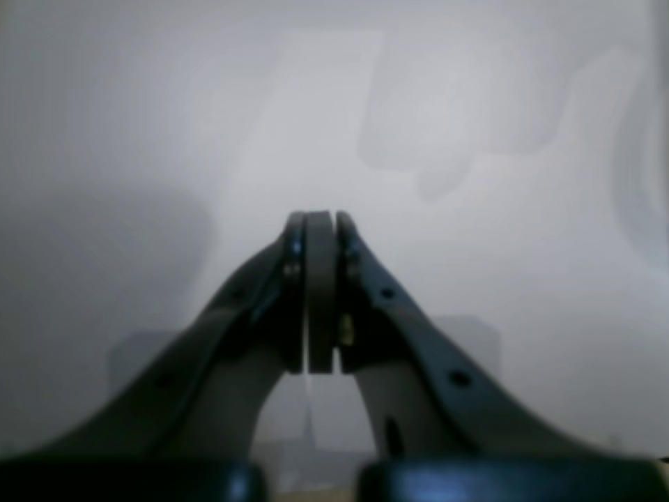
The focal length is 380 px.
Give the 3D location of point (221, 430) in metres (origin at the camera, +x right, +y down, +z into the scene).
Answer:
(-0.021, 0.034, 0.070)

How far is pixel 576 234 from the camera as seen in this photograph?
16.3 cm

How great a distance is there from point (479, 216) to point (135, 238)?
145 millimetres

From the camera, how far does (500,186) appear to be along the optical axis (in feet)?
0.53

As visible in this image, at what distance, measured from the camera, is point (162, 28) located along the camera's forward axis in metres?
0.15

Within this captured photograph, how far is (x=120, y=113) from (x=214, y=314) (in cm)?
11.8

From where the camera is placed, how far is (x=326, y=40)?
15.4 centimetres

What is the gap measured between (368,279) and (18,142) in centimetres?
15.8

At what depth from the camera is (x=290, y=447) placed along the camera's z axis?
167 mm

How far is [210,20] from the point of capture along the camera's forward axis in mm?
150

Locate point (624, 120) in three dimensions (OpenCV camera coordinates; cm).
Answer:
(11.9, -5.4, 16.1)

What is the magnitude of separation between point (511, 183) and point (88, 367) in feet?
0.65

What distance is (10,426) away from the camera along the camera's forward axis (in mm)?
159

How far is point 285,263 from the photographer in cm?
9.5

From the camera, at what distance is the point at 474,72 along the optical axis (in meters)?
0.16

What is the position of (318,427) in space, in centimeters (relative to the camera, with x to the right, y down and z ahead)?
(-0.7, 7.8, 16.7)

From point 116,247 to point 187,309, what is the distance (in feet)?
0.13

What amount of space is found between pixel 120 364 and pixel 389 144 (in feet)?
0.48
